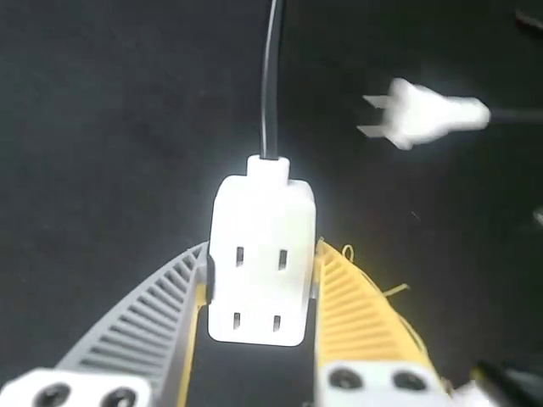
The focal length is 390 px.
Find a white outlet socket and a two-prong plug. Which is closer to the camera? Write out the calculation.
White outlet socket: at (261, 254), depth ≈ 12.2 cm
Two-prong plug: at (424, 119), depth ≈ 16.2 cm
Compare the depths: 12.2 < 16.2
Closer to the camera: white outlet socket
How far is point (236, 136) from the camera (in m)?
0.165
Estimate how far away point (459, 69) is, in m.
0.157
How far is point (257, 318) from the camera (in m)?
0.127
